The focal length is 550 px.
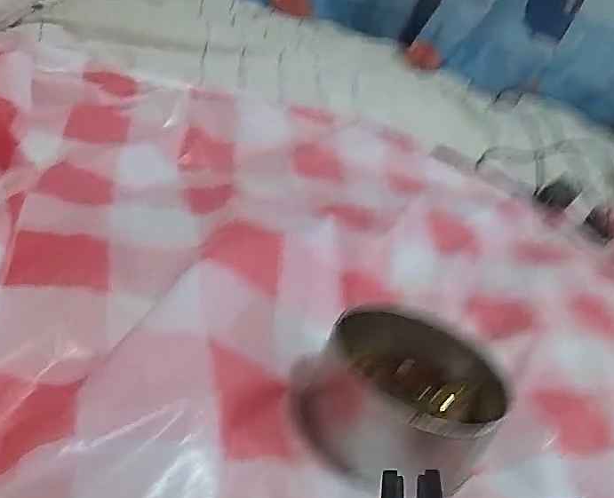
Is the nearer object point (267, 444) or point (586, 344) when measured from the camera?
point (267, 444)

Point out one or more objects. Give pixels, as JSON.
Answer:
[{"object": "round metal tin", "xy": [404, 407]}]

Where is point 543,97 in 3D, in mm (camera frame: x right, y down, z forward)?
(474, -335, 1043)

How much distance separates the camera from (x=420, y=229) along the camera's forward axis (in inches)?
18.18

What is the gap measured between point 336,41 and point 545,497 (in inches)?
33.73

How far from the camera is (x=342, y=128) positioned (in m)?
0.59

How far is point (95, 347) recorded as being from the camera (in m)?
0.23

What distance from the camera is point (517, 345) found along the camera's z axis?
0.36m

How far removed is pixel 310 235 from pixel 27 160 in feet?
0.66

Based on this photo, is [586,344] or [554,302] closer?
[586,344]

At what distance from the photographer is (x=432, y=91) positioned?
0.89 metres

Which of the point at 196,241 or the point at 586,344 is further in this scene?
the point at 586,344

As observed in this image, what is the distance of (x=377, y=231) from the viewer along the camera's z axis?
42.5 cm

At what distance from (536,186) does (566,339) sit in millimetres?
459

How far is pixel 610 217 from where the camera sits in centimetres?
78.1

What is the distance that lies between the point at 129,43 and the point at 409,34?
57.3cm

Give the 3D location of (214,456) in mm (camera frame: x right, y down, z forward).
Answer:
(-37, 76, 194)

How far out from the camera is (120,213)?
343 millimetres
